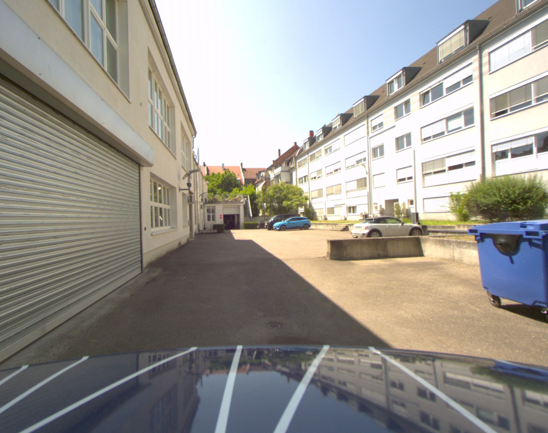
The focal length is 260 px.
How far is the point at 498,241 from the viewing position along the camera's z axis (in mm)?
4175

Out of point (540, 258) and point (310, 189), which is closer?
point (540, 258)

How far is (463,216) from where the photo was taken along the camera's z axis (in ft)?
61.1

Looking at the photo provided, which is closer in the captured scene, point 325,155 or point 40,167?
point 40,167

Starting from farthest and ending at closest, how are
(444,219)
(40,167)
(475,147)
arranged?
1. (444,219)
2. (475,147)
3. (40,167)

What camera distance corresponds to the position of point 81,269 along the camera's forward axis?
13.2 feet

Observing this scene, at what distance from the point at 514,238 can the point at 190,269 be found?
7.26m

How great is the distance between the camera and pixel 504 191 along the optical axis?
45.4ft

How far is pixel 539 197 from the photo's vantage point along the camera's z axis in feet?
44.1

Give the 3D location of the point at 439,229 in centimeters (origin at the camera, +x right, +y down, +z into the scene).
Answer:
(940, 76, 1642)

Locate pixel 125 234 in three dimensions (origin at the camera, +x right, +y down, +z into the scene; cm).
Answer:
(-377, 46, 598)

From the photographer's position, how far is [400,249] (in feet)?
29.6

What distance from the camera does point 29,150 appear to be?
2.89 meters

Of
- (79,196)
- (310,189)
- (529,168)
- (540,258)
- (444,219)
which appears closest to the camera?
(540,258)

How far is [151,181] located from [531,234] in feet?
32.8

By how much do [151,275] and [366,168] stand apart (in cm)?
2870

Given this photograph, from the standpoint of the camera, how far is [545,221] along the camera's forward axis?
14491 mm

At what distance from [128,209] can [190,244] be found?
932 cm

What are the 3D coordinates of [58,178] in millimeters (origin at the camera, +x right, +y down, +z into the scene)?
(-3325, -582, 3525)

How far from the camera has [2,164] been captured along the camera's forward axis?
253cm

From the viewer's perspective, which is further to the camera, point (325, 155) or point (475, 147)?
point (325, 155)

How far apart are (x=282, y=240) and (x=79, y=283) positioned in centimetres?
1465

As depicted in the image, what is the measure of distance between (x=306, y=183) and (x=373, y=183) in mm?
17615
